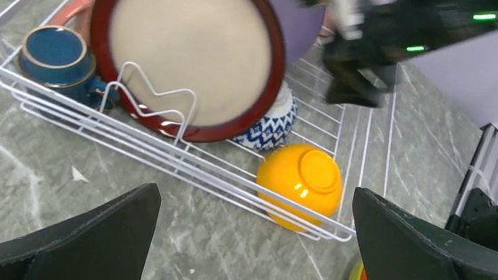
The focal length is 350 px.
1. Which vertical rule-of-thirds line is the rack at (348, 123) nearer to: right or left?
Right.
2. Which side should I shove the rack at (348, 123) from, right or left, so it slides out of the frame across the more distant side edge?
Right.
